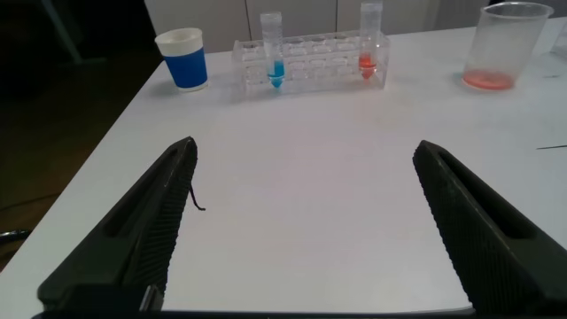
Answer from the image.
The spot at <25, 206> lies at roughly 1.42 m from the camera.
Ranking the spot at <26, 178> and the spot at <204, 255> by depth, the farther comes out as the spot at <26, 178>.
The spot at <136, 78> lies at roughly 2.49 m from the camera.
